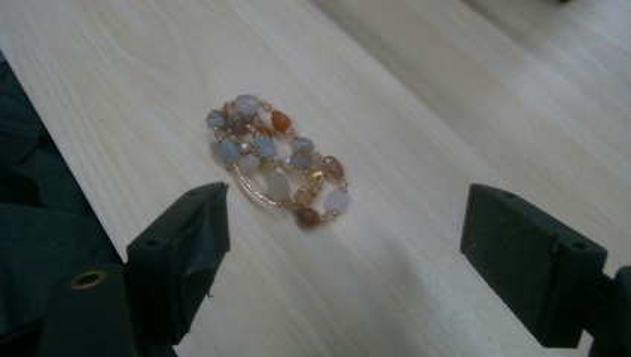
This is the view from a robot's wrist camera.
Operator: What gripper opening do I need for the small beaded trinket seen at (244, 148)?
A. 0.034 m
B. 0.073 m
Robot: A
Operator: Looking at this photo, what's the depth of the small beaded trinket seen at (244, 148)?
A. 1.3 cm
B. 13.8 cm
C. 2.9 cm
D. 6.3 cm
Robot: B
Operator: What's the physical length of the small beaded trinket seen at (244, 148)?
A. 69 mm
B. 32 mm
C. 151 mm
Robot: A
